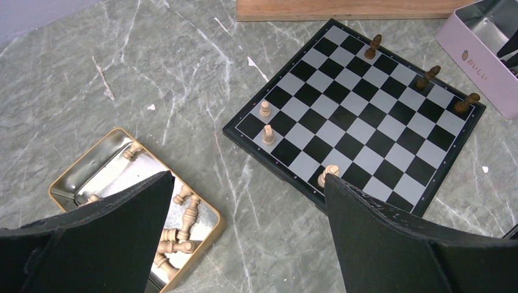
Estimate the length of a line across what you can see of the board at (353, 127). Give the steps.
True size ≈ 27.9 cm
Edges: (272, 79), (443, 180)
Size in the image = √((443 - 272)² + (180 - 79)²) = 199 px
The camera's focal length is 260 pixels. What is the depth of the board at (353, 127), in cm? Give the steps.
Distance = focal length · true size / size in the image = 260 · 27.9 / 199 = 36.5 cm
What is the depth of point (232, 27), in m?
0.473
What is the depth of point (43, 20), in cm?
47.3
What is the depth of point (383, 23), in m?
0.476
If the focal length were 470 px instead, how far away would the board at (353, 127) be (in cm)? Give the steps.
Distance = focal length · true size / size in the image = 470 · 27.9 / 199 = 65.9 cm
